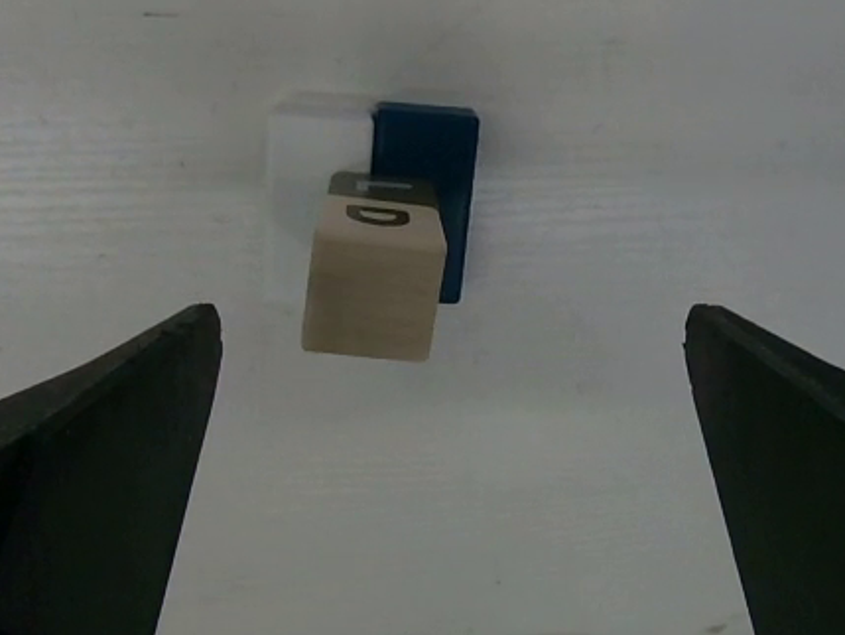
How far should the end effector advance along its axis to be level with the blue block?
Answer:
about 7.4 cm
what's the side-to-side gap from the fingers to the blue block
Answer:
left 0.9 cm
